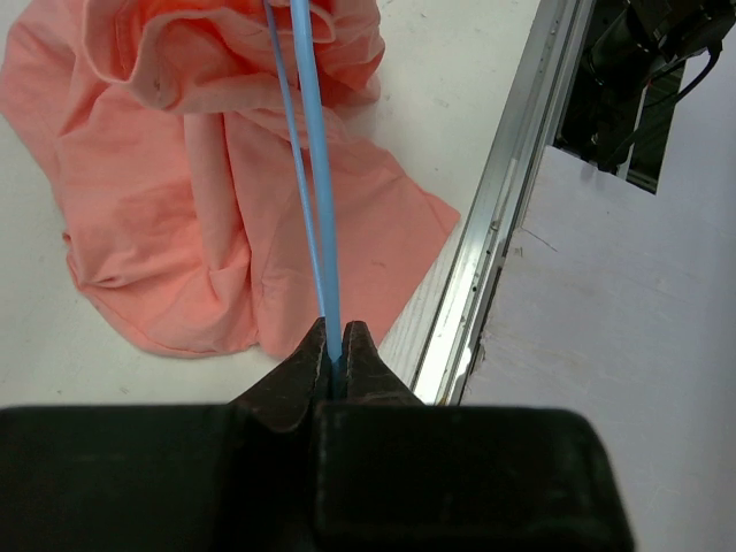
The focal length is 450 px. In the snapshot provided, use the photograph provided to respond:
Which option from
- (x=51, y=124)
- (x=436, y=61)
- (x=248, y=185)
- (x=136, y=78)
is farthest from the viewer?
(x=436, y=61)

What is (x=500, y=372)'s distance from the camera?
0.372 metres

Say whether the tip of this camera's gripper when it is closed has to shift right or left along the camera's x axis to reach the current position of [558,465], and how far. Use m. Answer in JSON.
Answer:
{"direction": "right", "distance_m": 0.019}

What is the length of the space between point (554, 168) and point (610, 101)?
95 millimetres

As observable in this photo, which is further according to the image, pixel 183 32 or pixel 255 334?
pixel 255 334

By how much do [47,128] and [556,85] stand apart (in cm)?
46.0

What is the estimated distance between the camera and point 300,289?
0.343m

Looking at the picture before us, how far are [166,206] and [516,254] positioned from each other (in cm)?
29.3

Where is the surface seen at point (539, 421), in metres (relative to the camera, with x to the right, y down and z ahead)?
(0.014, 0.011, 0.034)

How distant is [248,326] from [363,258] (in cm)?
10.8

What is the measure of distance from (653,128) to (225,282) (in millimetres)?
442

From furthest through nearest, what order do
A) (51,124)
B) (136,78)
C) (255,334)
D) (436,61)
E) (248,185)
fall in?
(436,61), (51,124), (255,334), (248,185), (136,78)

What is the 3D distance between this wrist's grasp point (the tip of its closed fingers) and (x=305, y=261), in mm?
202

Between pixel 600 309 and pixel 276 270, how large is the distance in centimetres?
28.4

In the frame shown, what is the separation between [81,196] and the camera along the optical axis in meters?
0.339

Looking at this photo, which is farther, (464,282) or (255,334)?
(464,282)

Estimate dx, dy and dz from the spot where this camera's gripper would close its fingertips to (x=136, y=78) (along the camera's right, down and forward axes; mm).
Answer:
(-96, -108, 53)

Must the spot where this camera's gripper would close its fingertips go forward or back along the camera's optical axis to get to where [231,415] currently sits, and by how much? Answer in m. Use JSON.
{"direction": "back", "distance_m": 0.109}

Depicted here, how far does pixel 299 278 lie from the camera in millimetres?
343

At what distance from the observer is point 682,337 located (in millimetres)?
403

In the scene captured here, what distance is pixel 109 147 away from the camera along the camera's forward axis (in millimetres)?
352

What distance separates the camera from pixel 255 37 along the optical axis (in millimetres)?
227

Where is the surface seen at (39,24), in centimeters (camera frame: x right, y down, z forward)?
(-25.7, -20.5, 35.9)

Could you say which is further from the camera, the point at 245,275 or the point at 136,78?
the point at 245,275

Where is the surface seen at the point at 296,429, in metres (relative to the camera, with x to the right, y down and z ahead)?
(-0.009, 0.020, 0.061)

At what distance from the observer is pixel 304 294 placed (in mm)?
346

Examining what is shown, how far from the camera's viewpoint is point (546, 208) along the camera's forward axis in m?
0.408
